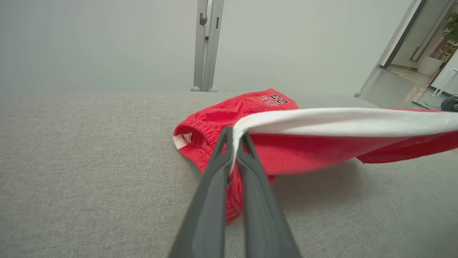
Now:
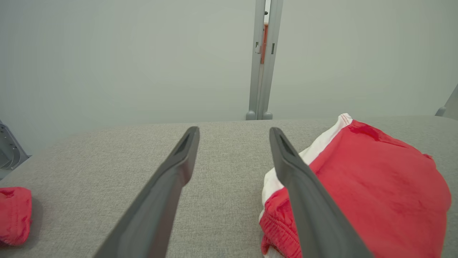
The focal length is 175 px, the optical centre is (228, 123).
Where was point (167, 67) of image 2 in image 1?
[98, 30]
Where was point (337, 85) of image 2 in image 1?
[275, 67]
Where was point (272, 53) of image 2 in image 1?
[216, 27]
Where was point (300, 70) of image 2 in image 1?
[243, 48]
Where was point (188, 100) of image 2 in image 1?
[125, 71]
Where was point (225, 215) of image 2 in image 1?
[148, 169]
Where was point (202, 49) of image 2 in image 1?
[141, 14]
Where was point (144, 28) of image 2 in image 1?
out of view
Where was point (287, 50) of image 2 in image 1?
[231, 27]
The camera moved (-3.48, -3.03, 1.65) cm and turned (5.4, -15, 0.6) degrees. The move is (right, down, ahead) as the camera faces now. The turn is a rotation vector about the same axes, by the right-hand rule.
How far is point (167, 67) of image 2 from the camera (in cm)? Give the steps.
In image 1: (98, 30)
Lens distortion: too large to triangulate
Depth by eye ~ 60.2 cm
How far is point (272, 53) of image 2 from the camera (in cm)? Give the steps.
In image 1: (216, 27)
Lens distortion: small
With the camera's turn undone = (216, 27) rotated by (-5.4, 15, -0.6) degrees = (261, 46)
Disparity in x = 261 - 272 = -11 px
Pixels from centre = 261 - 228 = 33 px
Depth = (focal length * move right - pixels from centre * move ahead) / disparity = (175 * (-3.48) - 33 * 1.65) / (-11) = (-609 - 54.45) / (-11) = -663.45 / (-11) = 60.3 cm
